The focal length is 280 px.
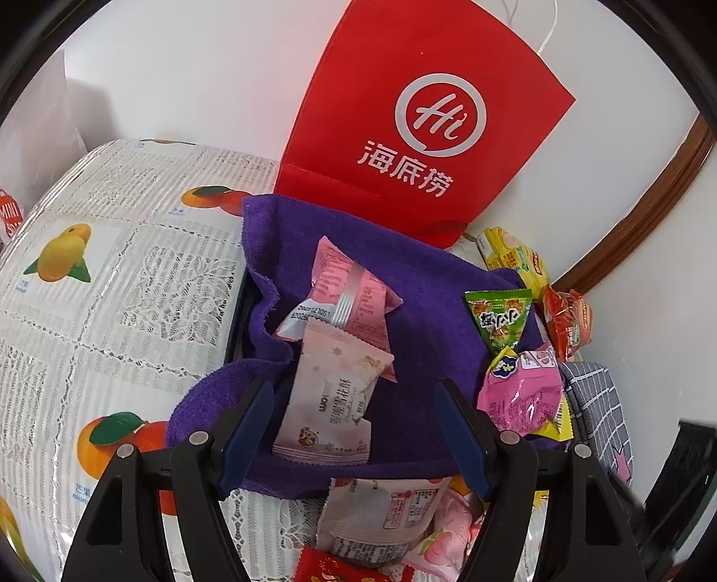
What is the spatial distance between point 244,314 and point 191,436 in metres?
0.085

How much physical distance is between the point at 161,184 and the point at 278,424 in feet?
0.865

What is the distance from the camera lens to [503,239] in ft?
1.244

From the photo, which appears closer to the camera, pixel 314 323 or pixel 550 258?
pixel 314 323

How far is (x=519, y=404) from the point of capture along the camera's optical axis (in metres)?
0.197

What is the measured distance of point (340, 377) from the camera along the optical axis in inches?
5.53

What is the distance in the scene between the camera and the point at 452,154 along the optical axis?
217 mm

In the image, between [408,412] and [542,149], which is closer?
[408,412]

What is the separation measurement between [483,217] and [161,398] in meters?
0.491

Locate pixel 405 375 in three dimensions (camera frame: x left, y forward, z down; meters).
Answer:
(-0.039, 0.206, 0.050)

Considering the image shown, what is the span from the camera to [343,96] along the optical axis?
0.173 metres

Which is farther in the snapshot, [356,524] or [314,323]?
[314,323]

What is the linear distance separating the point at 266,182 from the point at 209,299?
18.0cm

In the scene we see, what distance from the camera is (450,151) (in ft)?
0.704

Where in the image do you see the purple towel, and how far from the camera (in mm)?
(429, 323), 252 mm

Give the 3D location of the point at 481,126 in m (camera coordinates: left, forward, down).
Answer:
(-0.116, 0.189, -0.167)

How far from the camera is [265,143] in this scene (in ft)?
0.981

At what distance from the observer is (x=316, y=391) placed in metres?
0.135
